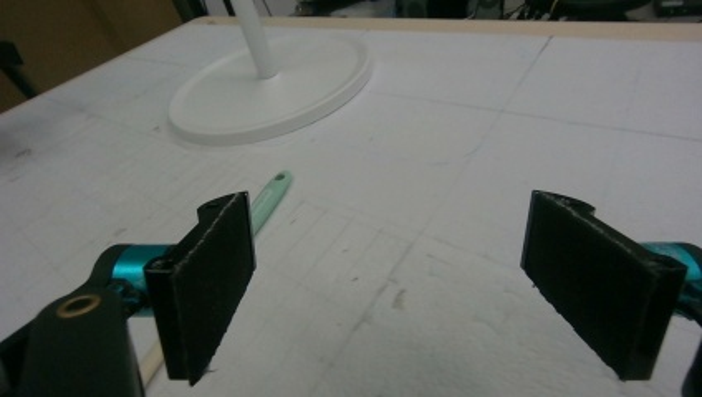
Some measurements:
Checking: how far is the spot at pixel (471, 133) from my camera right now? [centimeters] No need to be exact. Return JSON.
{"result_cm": 25}
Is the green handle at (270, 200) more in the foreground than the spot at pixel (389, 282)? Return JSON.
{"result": false}
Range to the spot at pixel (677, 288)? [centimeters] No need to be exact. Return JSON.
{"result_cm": 6}
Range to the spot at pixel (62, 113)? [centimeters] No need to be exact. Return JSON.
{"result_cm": 44}
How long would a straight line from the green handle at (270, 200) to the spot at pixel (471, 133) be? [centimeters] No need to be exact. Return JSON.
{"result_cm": 14}
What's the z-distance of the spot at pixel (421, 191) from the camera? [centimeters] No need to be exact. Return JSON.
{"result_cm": 22}
